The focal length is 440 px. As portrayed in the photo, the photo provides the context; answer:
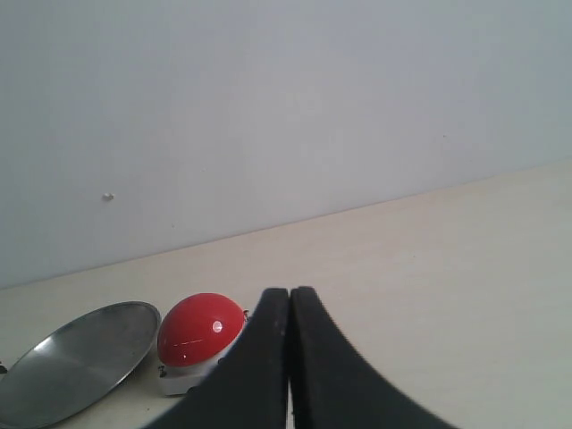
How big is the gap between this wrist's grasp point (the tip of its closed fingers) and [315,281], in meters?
0.43

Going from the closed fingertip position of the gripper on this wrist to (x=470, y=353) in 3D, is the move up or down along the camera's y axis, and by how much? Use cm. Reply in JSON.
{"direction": "down", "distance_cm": 9.8}

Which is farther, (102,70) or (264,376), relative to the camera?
(102,70)

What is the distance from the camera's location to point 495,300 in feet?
1.38

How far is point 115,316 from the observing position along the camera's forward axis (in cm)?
60.3

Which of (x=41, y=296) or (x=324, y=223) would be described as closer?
(x=324, y=223)

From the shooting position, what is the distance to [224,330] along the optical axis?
0.43 metres

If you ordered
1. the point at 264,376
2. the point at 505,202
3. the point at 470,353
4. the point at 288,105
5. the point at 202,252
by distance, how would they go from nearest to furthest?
the point at 264,376 < the point at 470,353 < the point at 505,202 < the point at 288,105 < the point at 202,252

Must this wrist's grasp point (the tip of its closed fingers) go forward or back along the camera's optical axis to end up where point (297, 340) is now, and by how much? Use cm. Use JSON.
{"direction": "back", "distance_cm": 2.7}

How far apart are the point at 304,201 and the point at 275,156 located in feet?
0.28

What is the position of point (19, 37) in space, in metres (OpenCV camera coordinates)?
(-0.383, -0.230, 0.642)

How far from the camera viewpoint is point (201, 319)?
43.4 cm

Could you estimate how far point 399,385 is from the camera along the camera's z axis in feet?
1.20

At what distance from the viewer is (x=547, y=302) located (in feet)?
1.31

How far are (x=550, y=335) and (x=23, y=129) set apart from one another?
29.75 inches

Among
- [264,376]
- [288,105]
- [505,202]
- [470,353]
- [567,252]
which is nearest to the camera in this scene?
[264,376]

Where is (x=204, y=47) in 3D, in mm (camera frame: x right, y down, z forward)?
(-111, -206, 613)

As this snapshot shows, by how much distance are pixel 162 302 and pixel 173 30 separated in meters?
0.38

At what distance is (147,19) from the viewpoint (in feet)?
1.99

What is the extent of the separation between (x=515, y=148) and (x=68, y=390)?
2.132 ft

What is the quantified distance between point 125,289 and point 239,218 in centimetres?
20.9

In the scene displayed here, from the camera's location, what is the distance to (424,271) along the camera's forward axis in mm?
495

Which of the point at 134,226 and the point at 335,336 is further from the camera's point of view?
the point at 134,226

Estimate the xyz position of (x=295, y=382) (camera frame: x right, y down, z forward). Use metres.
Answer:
(0.002, 0.042, 0.100)

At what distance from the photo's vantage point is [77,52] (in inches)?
25.23

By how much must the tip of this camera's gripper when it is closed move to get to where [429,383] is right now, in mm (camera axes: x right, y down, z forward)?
(115, 117, 238)

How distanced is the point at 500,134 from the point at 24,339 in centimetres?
73.9
